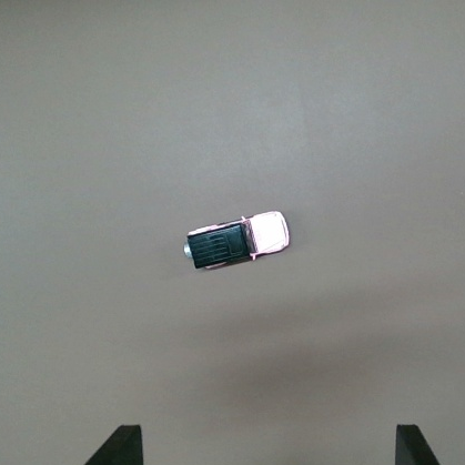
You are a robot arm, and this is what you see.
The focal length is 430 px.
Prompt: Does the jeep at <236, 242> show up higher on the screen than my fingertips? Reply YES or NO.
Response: YES

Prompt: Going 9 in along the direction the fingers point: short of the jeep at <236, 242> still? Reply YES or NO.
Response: YES

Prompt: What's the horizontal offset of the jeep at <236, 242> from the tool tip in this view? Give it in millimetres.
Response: left: 66 mm

